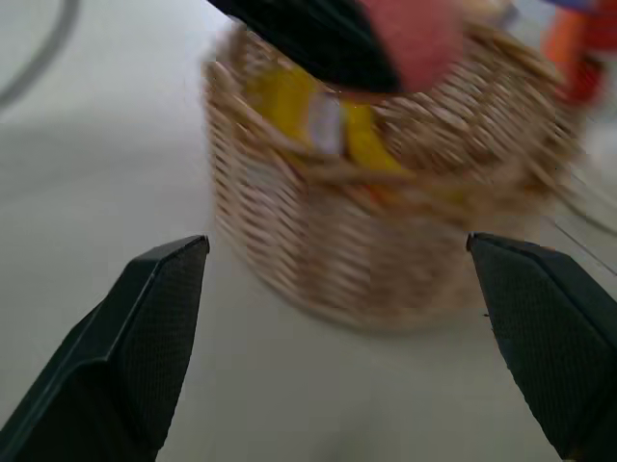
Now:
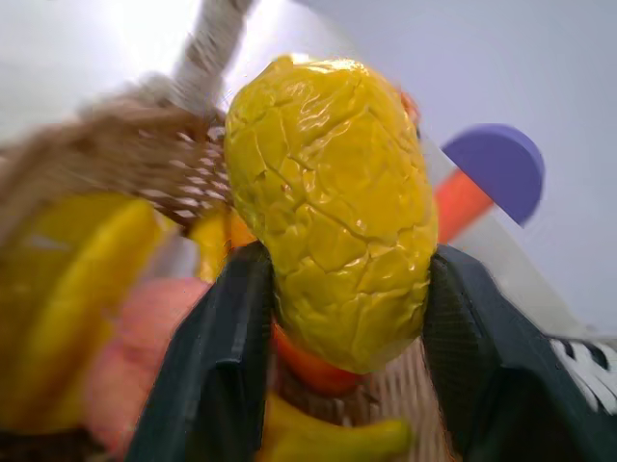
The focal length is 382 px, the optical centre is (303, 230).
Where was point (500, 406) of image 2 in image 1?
on the gripper
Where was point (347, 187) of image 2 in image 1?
out of view
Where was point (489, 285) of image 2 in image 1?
on the gripper
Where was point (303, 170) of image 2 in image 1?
out of view
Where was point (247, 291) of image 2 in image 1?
on the gripper
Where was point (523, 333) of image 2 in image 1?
on the gripper
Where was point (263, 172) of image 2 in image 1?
out of view
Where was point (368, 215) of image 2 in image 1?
out of view
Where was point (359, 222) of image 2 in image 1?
out of view
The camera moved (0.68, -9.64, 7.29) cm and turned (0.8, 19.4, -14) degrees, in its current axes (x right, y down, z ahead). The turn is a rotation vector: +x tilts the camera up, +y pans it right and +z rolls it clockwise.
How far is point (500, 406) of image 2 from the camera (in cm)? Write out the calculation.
Match in image 1: it moves with the camera, so can't triangulate
Depth by eye ≈ 6.2 cm
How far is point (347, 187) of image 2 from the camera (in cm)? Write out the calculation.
Match in image 1: out of view, so can't triangulate
Depth by eye ≈ 7.7 cm
